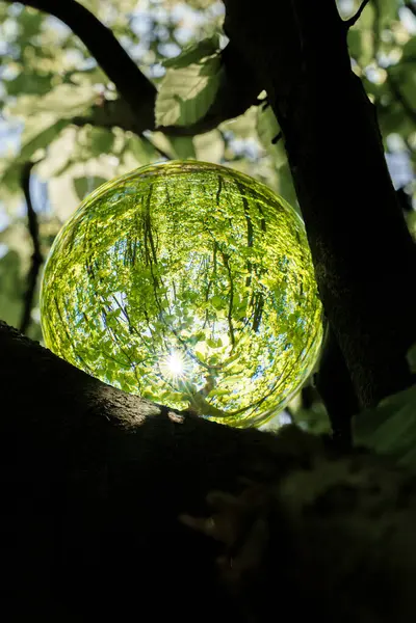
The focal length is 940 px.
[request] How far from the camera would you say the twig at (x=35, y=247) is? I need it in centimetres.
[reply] 44 centimeters
